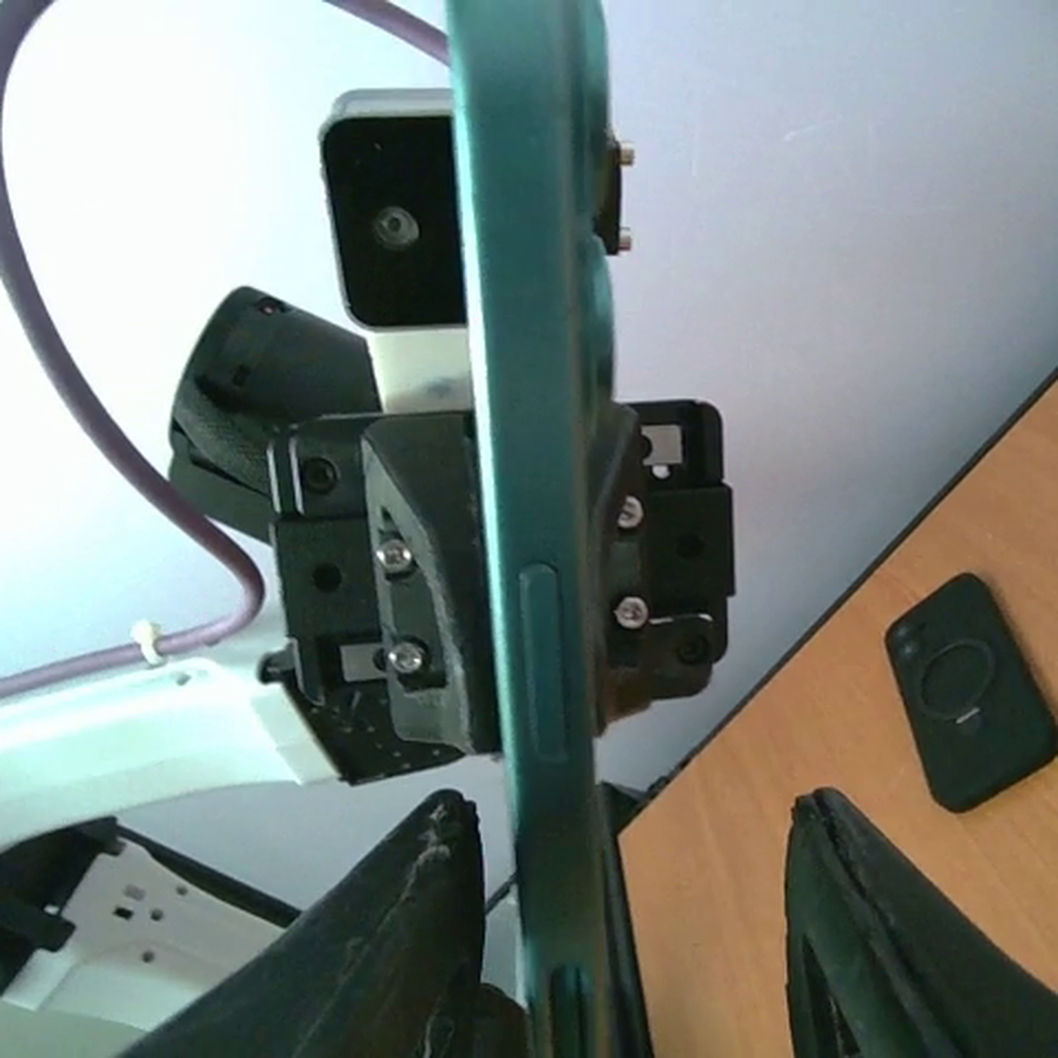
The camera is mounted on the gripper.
Hey, how wide's the dark phone at (986,732), in meters? Just the number. -> 0.076
What's the distance from my viewpoint to the dark phone at (986,732), in meters? Just the number. -> 0.460
